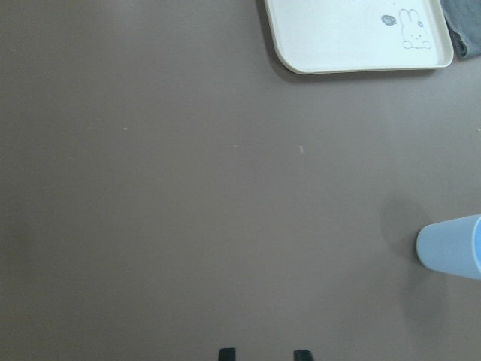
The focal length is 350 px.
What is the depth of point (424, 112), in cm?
49.4
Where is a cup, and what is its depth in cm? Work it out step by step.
Position in the image: (448, 246)
Endpoints: (448, 220), (448, 273)
Apparent size = 273 - 220 = 53 px
Physical size ≈ 6.1 cm
Distance = focal length · physical size / apparent size = 350 · 6.1 / 53 = 40.3 cm
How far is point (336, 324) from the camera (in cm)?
38.1
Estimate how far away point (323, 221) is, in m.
0.40
